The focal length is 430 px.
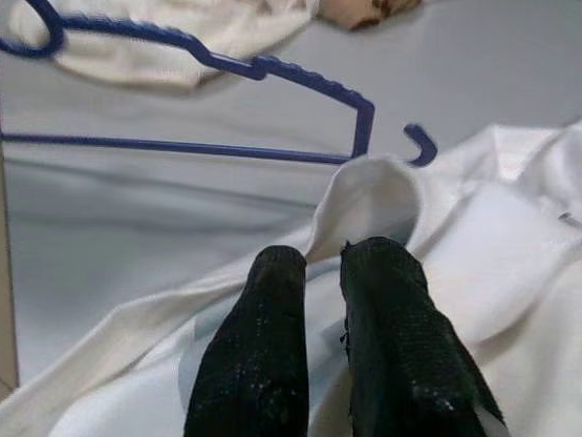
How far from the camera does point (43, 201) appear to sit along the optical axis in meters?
0.238

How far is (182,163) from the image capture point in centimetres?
26.6

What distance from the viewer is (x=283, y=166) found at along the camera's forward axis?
267mm

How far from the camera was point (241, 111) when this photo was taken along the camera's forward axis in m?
0.312

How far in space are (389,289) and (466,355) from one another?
0.056 ft

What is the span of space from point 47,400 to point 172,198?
0.119 m

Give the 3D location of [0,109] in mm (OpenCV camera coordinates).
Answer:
(-210, -78, 303)

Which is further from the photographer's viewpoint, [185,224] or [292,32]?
[292,32]

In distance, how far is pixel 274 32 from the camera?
1.307ft

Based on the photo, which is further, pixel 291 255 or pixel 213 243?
pixel 213 243

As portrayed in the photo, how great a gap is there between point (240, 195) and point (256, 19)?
0.818 ft

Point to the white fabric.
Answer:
(374,192)

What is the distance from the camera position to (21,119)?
0.295 metres

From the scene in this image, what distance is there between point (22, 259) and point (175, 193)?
84 millimetres

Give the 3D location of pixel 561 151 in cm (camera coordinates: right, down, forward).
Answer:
(17.5, -4.3, 27.5)

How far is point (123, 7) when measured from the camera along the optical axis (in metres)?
0.437

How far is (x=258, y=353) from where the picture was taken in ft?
0.206

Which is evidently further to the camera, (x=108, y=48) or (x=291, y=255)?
(x=108, y=48)
